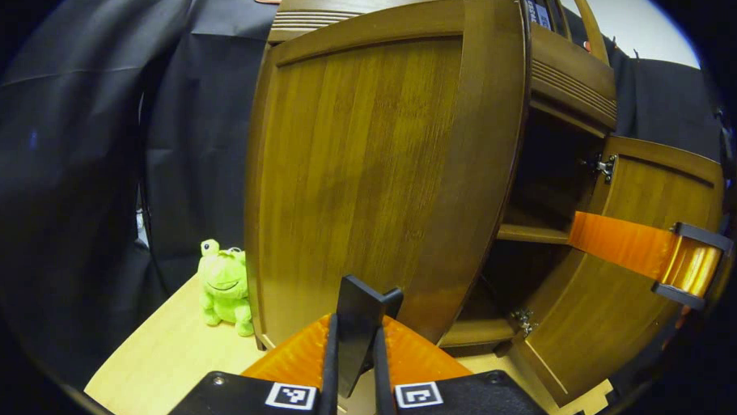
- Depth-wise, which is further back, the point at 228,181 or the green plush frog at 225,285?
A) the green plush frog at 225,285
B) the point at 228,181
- B)
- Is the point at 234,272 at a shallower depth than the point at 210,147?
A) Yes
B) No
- A)
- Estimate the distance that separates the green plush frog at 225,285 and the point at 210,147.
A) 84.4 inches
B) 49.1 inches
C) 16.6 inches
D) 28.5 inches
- C)
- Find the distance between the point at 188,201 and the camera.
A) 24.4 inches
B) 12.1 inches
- A)
